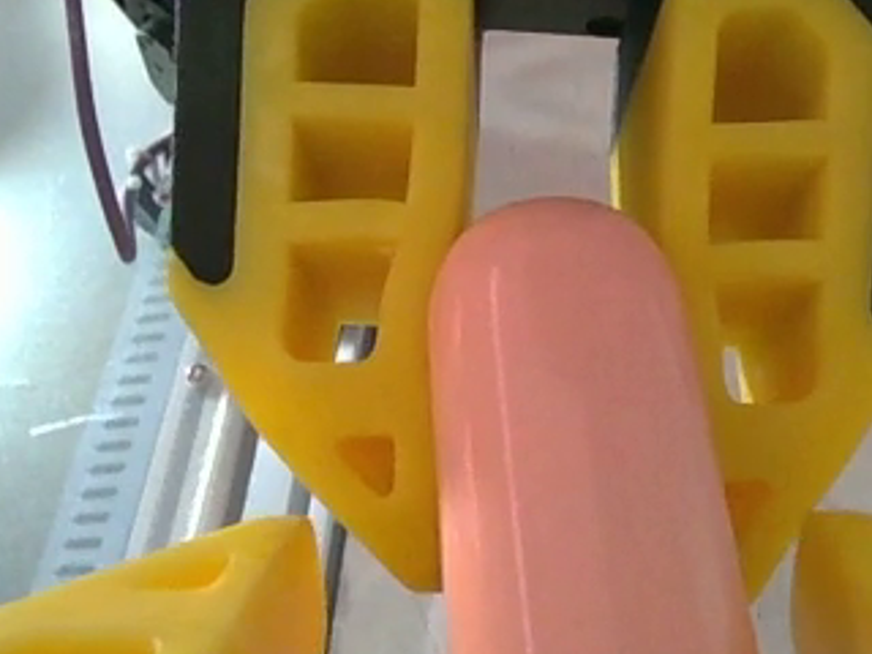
[request] From where the fingers are now, what move reaches the case located at (579,412)? Give all three directions. Report lengths in mm.
[reply] Right: 2 millimetres, up: 22 millimetres and back: 5 millimetres
